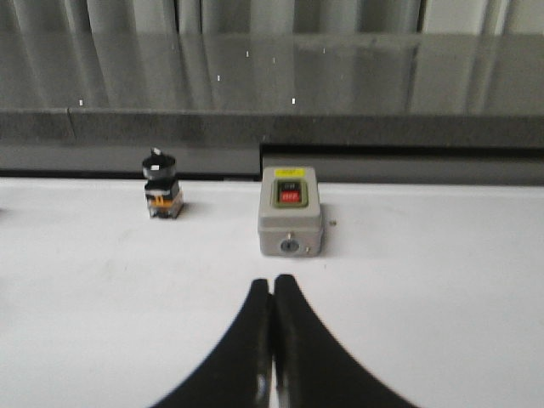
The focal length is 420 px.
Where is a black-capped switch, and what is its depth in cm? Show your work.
Pixel: (162, 184)
Edges: (156, 148), (166, 217)
Size in pixels = √((166 − 156)² + (217 − 148)²) = 70 px
Actual size ≈ 7.5 cm
Depth = focal length × actual size / size in pixels = 420 × 7.5 / 70 = 45.0 cm
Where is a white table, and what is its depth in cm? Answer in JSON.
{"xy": [442, 281], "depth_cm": 36.7}
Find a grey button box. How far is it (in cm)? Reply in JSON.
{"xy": [289, 212], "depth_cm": 37.6}
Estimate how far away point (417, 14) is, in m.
1.03
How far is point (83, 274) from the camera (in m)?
0.38
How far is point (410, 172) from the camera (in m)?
0.52
